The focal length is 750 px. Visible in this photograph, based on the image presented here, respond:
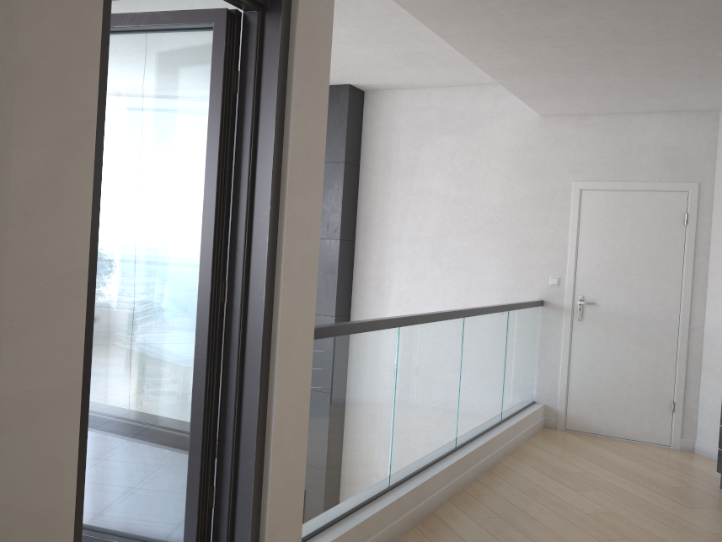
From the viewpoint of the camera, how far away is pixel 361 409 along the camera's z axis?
3.52 meters

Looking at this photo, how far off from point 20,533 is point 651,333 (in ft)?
17.8

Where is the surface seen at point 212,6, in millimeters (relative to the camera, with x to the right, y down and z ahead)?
(-580, -1034, 2898)

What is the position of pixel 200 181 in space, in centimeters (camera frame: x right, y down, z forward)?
(-58, -32, 269)

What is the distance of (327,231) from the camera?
716 cm

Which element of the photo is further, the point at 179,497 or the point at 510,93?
the point at 510,93

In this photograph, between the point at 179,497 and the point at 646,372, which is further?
the point at 646,372

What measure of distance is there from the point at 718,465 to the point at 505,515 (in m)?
1.74

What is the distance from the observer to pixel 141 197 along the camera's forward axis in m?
2.76

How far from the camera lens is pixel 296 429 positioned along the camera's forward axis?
2.83 m

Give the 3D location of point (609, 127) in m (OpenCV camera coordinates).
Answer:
(2.08, -1.20, 6.30)

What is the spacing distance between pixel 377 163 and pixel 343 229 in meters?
0.74

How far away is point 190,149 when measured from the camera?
2700 millimetres

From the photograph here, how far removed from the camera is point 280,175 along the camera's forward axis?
267cm

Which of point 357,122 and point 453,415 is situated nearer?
point 453,415

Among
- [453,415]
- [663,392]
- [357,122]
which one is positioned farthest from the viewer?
[357,122]

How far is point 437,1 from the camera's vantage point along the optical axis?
376 cm

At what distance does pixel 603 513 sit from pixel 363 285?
11.5 feet

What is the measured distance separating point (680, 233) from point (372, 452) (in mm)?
3653

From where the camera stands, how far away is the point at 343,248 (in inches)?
282

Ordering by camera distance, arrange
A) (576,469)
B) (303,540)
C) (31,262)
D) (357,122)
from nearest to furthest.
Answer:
(31,262) → (303,540) → (576,469) → (357,122)

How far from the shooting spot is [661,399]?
6110mm

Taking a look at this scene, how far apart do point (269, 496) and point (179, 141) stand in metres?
1.33
